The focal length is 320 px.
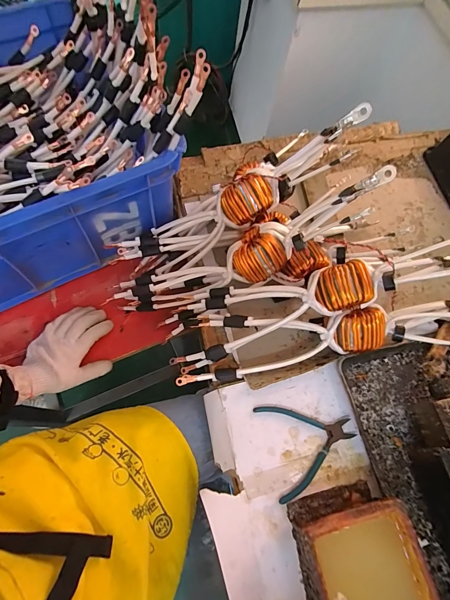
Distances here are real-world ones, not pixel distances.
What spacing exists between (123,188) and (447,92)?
121.7 centimetres

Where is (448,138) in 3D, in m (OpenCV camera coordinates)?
(0.463, -0.331, 0.700)

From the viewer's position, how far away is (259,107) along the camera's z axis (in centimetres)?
162.1

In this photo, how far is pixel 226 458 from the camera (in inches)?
17.56

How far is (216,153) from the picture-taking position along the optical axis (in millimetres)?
686

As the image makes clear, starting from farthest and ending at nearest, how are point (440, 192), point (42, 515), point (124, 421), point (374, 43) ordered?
point (374, 43) → point (440, 192) → point (124, 421) → point (42, 515)

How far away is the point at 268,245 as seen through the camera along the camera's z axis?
468mm

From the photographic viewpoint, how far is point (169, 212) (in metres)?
0.601

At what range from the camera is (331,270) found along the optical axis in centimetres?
45.5

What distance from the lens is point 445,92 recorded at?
3.702ft

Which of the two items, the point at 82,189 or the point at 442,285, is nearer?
the point at 82,189

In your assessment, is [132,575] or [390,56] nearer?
[132,575]

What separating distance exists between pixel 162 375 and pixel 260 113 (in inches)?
54.25

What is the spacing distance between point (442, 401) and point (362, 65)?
1.177m

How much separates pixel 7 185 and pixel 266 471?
0.546 meters

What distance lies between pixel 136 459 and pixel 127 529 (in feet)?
0.274

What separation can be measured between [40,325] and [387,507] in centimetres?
59.4

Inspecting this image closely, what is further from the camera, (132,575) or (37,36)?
(37,36)

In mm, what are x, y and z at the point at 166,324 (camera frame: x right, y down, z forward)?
(-104, 45, 561)

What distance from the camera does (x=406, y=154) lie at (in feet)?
2.424

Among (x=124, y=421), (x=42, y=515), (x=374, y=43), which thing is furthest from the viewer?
(x=374, y=43)

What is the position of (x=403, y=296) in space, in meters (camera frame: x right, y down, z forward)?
(0.326, -0.005, 0.595)

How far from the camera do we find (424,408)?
1.458 feet
